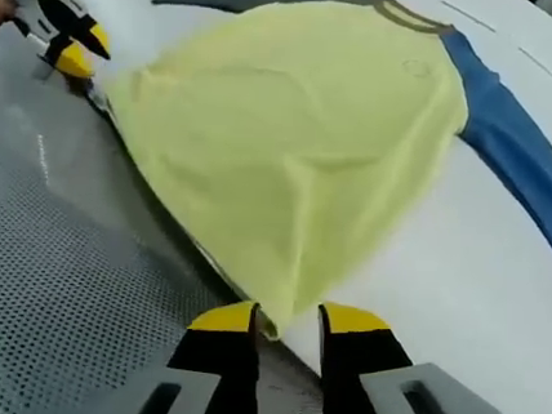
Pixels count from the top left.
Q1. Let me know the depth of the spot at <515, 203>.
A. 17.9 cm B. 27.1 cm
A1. A.

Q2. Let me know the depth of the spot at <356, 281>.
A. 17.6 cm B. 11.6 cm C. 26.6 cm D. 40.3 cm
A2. A.

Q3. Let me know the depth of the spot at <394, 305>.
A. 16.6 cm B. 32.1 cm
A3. A.

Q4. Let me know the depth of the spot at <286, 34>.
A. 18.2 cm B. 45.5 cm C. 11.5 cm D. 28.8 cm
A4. D.

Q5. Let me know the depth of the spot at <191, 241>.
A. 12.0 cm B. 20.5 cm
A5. B.

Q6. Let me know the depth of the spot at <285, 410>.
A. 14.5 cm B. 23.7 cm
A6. A.

